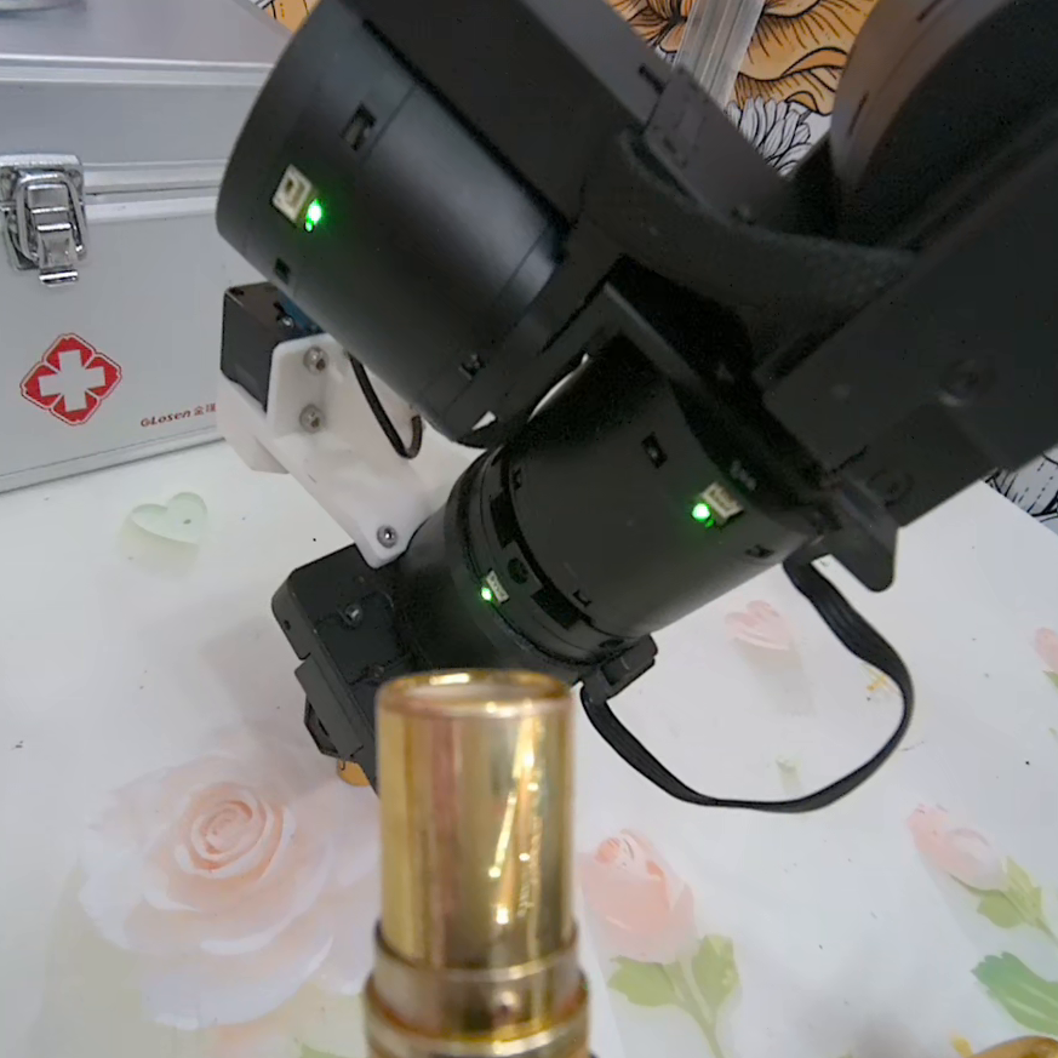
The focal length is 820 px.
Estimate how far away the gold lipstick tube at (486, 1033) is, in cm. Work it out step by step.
True size ≈ 1.8 cm
Edges: (368, 1036), (587, 1032)
Size in the image = sqrt((587 - 368)^2 + (1036 - 1032)^2) = 219 px
Distance = focal length * true size / size in the image = 820 * 1.8 / 219 = 6.7 cm
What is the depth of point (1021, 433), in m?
0.118
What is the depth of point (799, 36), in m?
0.658
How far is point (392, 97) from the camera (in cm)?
13.0
